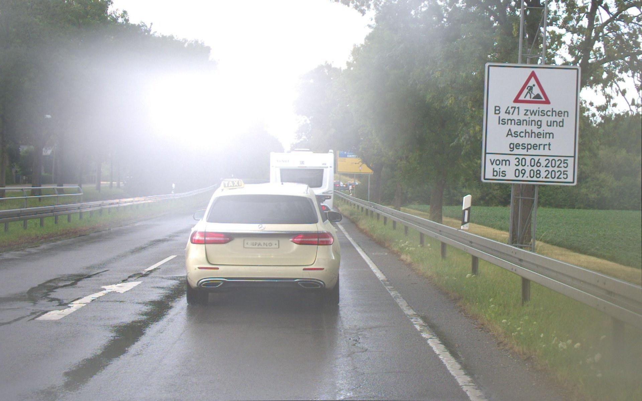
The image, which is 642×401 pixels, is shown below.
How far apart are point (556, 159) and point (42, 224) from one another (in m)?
15.9

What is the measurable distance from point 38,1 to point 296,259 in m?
46.2

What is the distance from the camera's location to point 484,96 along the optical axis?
26.4 meters

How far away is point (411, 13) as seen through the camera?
93.8ft

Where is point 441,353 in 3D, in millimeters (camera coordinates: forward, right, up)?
(10197, 1093, -1384)

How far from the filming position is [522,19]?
1151 inches

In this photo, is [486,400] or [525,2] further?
[525,2]

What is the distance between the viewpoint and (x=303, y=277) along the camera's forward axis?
1272cm

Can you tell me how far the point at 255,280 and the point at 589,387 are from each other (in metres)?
5.37

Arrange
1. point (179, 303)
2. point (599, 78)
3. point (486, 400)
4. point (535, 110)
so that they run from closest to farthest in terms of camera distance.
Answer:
point (486, 400), point (179, 303), point (535, 110), point (599, 78)

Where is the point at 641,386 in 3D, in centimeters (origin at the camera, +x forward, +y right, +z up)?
(813, 229, -134)

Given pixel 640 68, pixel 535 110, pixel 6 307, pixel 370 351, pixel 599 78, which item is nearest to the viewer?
pixel 370 351

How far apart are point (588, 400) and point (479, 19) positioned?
66.2ft

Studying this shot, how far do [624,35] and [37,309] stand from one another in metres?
18.1

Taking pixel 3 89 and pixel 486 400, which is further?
pixel 3 89

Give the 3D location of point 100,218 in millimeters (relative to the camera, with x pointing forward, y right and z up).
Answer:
(37953, -7246, -715)

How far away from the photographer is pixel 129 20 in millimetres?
72102

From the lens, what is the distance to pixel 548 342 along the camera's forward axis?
987 centimetres

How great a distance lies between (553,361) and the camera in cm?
937

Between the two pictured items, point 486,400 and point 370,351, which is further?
point 370,351

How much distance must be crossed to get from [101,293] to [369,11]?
64.3 ft

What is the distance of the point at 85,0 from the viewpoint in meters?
69.6

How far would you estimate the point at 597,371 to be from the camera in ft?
28.0
